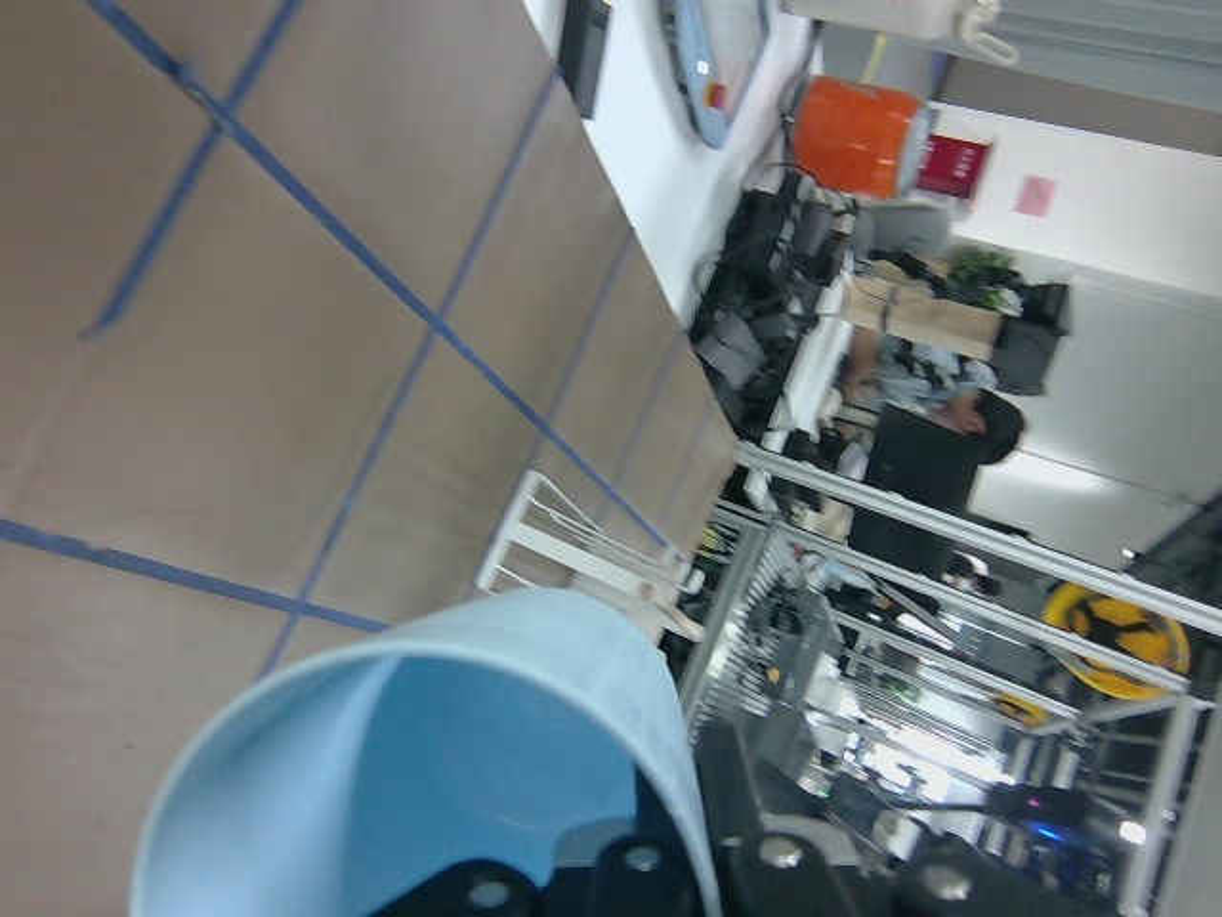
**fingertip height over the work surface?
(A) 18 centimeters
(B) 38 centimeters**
(B) 38 centimeters

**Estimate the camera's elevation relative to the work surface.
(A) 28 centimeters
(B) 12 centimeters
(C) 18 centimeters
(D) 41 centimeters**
(D) 41 centimeters

